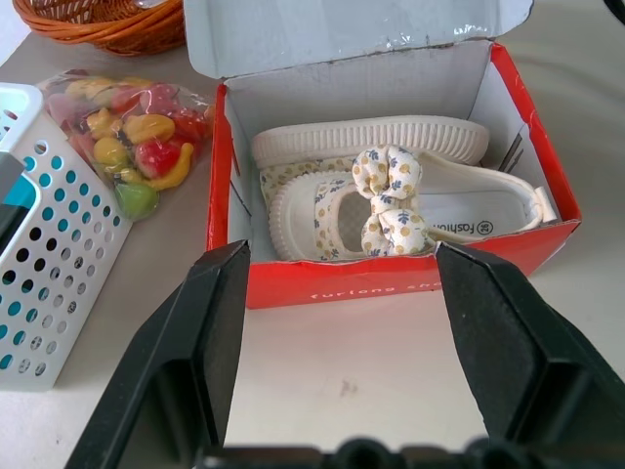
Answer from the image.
Could you check if the point at column 194, row 342 is closer to the camera than 3 centimeters? Reply YES or NO. NO
Kindly provide the distance between the point at column 495, row 420 and the point at column 241, row 255. Answer in cm. No need to be exact. Roughly 6 centimeters
Tell me whether the point at column 241, row 255 is closer to the camera than the point at column 401, row 111. Reply YES or NO. YES
How long would a straight line from the point at column 108, row 63 to the point at column 401, row 111 be in cm? No need to be exact. Roughly 34 centimeters
Okay, the point at column 108, row 63 versus the point at column 495, row 420: which one's closer to the camera? The point at column 495, row 420
Camera-to-point at column 295, row 89 range in cm? No need to be exact. Roughly 28 centimeters
What's the range from the camera to the point at column 489, row 75 in cm? No need to be exact. Roughly 27 centimeters
From the point at column 295, row 89, how far is the point at column 194, row 342 in cm? No need to be exact. Roughly 25 centimeters
